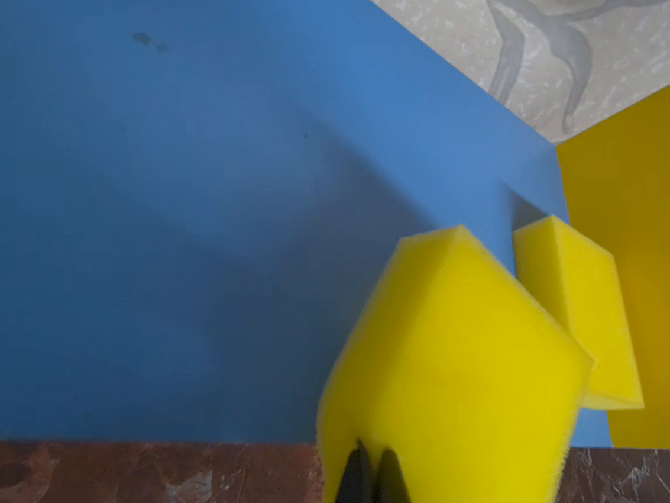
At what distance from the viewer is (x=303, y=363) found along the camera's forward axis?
0.130 meters

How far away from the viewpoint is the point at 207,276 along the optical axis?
0.121m

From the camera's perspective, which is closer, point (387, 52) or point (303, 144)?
point (303, 144)

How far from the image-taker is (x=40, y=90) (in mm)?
112

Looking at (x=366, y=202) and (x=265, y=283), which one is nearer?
(x=265, y=283)

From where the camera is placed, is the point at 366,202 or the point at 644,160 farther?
the point at 644,160

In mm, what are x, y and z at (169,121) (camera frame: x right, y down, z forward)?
(-50, -38, 128)

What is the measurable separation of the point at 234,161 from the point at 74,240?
0.051 meters

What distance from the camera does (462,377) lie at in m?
0.103

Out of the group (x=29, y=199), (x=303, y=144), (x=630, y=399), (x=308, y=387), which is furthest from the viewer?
(x=630, y=399)

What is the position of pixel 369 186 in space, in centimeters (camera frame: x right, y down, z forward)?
(1.6, -2.6, 16.8)

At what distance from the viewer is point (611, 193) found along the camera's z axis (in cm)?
25.0

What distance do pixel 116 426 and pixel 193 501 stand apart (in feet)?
0.525

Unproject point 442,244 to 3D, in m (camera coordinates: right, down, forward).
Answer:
(0.032, -0.002, 0.113)

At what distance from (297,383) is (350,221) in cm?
6.1

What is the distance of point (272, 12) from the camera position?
6.53 inches

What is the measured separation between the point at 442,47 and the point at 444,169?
219mm

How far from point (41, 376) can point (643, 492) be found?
0.692 m

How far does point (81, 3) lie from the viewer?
0.124m

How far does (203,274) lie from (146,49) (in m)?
0.070

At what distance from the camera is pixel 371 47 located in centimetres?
19.7

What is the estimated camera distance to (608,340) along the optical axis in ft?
0.648

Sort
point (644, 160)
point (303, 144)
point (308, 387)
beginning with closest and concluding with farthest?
point (308, 387), point (303, 144), point (644, 160)
